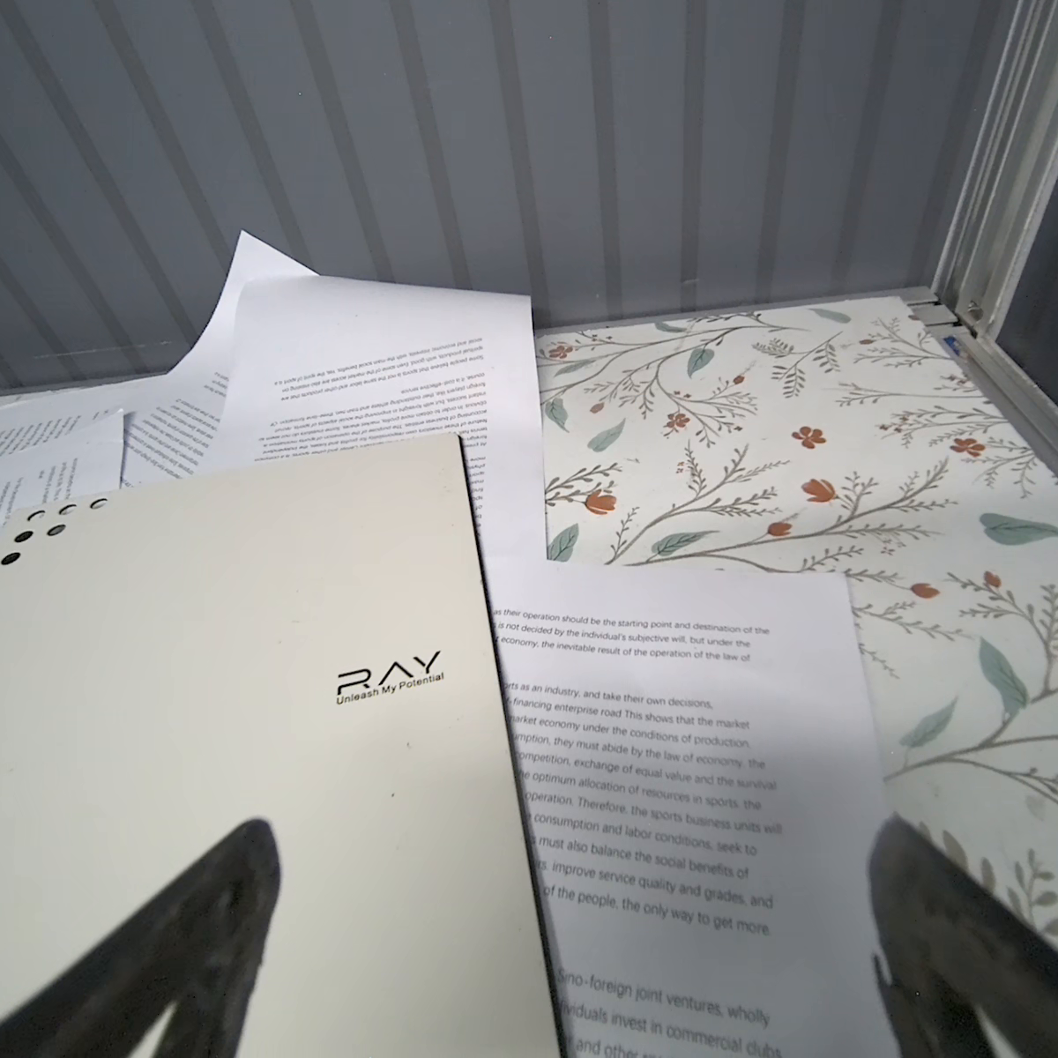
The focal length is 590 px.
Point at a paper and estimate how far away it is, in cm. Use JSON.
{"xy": [686, 681], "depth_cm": 22.2}
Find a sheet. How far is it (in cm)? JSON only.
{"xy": [362, 361], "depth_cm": 40.0}
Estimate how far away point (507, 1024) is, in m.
0.158
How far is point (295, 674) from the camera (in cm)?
24.2
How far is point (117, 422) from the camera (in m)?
0.395
